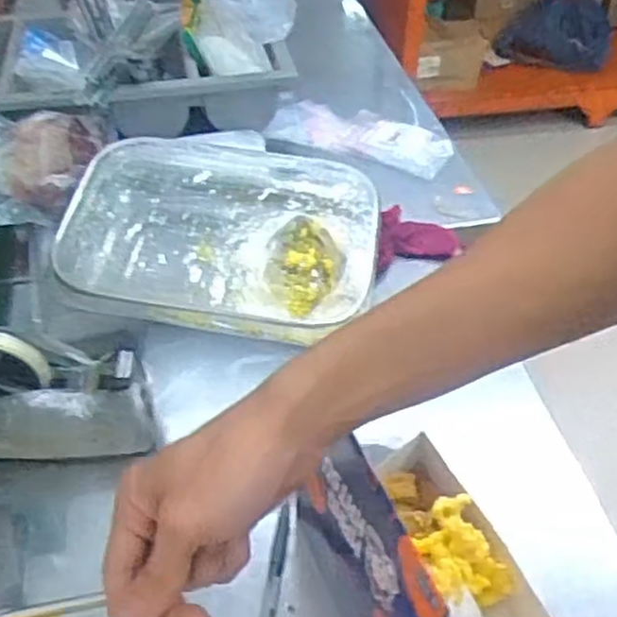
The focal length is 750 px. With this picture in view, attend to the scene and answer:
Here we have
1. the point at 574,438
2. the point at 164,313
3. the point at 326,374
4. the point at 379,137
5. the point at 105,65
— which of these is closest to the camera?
the point at 326,374

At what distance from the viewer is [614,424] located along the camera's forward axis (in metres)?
0.607

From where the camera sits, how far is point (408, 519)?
543mm

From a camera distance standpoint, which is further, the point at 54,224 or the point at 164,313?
the point at 54,224

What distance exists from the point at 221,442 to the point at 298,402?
0.135ft

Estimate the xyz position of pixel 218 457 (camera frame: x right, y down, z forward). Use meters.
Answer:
(-0.042, 0.070, 0.351)

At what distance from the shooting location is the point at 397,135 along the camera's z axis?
100.7 cm

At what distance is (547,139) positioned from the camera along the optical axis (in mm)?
2774

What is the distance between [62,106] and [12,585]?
0.569 m

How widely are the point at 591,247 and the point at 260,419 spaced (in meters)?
0.172

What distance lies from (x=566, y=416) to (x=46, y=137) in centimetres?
64.6

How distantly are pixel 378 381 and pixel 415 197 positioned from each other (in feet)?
2.003

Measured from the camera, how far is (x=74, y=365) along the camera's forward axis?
634 millimetres

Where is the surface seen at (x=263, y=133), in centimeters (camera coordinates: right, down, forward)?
(-6.2, -23.7, 103.0)

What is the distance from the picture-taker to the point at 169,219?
0.754 m

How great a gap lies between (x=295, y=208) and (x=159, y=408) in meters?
0.260

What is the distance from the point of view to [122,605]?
36.4 centimetres

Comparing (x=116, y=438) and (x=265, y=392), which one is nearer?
(x=265, y=392)

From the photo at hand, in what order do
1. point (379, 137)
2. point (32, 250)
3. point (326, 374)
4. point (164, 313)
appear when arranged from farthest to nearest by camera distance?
point (379, 137)
point (32, 250)
point (164, 313)
point (326, 374)

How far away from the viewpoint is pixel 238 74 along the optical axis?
3.213 feet

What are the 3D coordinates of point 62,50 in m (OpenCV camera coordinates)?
(-0.333, -0.349, 1.020)

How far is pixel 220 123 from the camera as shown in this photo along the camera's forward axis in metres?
1.014

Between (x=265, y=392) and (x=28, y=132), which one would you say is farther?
(x=28, y=132)
